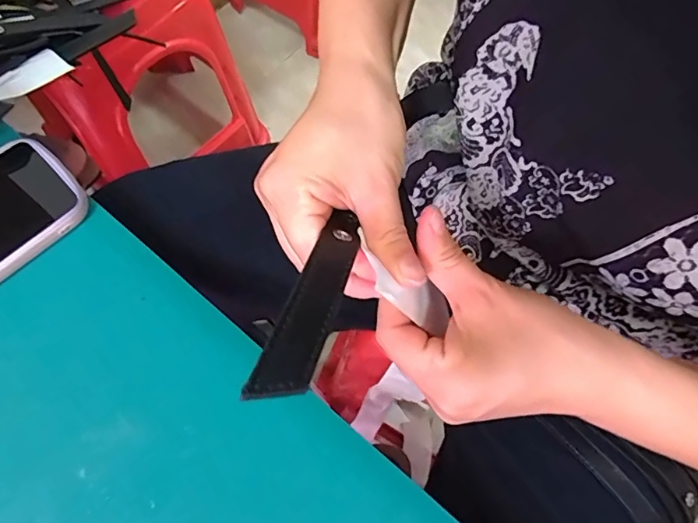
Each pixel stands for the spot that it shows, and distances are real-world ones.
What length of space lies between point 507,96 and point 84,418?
279 mm

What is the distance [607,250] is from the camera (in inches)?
9.35

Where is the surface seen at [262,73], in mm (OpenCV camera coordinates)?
(-248, -532, 1370)

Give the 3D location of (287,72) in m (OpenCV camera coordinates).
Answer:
(-0.174, -0.526, 1.353)

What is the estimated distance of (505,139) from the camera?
0.840ft

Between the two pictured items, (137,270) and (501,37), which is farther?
(137,270)

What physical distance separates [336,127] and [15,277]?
0.225 m

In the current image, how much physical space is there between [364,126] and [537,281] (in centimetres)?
18.6

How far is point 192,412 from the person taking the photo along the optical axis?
27.2cm

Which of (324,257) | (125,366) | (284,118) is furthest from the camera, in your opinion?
(284,118)

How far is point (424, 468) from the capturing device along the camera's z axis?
0.828 metres

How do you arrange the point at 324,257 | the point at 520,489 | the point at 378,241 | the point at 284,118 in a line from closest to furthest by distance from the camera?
1. the point at 324,257
2. the point at 378,241
3. the point at 520,489
4. the point at 284,118

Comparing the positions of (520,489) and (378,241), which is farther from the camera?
(520,489)

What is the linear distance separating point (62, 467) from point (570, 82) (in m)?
0.311

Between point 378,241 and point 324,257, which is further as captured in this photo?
point 378,241

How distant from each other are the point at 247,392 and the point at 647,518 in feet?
1.219

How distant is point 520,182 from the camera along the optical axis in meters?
0.253

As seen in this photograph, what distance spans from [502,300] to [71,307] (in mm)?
244

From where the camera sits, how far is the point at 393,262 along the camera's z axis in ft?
0.743

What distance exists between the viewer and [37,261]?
0.296 metres

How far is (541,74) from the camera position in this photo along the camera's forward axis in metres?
0.222

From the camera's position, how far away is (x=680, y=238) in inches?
8.30

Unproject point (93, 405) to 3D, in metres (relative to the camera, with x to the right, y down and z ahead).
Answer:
(-0.144, 0.081, 0.264)
